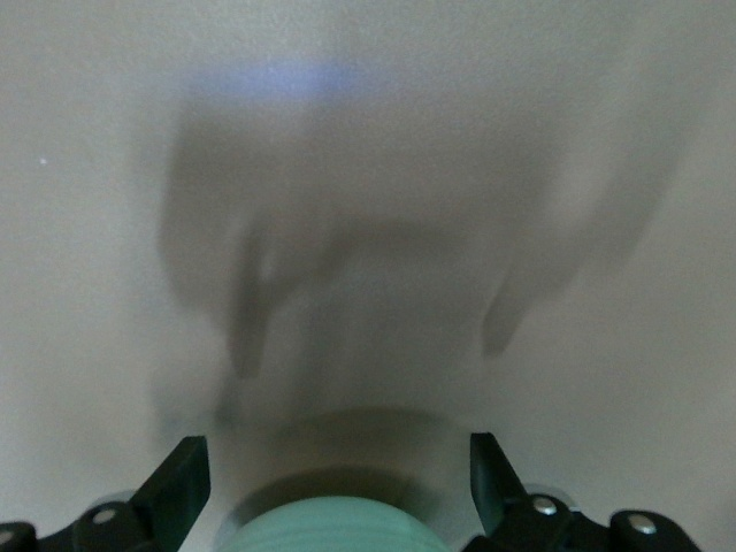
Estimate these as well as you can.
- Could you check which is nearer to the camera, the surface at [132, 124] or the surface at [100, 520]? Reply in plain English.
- Closer: the surface at [100, 520]
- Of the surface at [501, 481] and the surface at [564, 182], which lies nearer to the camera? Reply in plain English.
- The surface at [501, 481].
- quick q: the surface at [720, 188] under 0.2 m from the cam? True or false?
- True
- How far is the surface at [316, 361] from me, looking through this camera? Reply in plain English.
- About 0.169 m.
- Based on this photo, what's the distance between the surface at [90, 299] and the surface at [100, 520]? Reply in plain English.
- approx 0.078 m
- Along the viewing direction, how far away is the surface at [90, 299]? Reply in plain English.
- 0.151 m from the camera.
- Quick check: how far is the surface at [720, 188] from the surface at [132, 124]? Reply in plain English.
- Straight line: 0.185 m.
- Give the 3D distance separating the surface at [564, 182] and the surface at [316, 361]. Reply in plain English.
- My estimate is 0.107 m.
